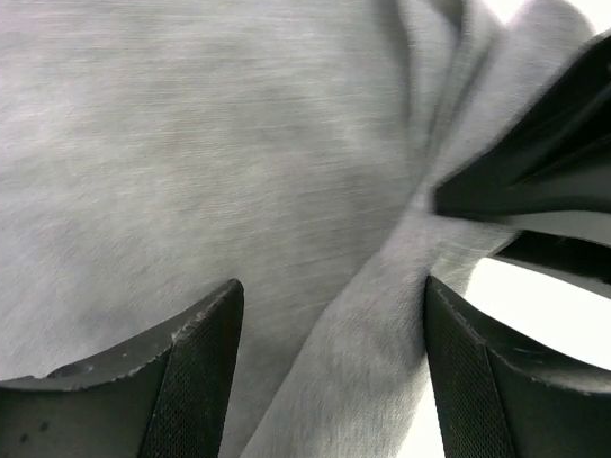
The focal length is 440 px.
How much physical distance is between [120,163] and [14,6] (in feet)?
0.184

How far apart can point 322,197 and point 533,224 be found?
74mm

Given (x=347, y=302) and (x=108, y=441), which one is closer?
(x=108, y=441)

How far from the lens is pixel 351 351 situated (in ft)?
0.452

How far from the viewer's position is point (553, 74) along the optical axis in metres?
0.174

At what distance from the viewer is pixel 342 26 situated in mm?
172

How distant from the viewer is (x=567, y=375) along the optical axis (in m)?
0.069

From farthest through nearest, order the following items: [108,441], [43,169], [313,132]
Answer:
1. [313,132]
2. [43,169]
3. [108,441]

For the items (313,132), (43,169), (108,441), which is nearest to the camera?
(108,441)

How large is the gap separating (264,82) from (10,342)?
117 millimetres

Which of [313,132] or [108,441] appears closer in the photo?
[108,441]

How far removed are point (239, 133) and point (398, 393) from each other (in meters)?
0.102

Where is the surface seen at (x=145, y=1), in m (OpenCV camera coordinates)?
(-0.054, -0.077, 0.152)

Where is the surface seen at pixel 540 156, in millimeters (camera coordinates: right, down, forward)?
(72, -22, 131)

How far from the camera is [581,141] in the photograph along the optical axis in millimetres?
121

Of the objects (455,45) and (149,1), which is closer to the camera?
(149,1)

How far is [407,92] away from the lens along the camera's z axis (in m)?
0.178

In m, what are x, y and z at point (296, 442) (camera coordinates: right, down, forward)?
(-0.003, 0.063, 0.130)

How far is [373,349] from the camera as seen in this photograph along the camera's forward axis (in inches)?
5.40

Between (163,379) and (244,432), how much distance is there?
8.3 centimetres

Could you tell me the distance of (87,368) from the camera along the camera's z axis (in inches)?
3.16

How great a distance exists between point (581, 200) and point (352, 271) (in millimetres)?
84

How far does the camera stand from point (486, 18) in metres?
0.191
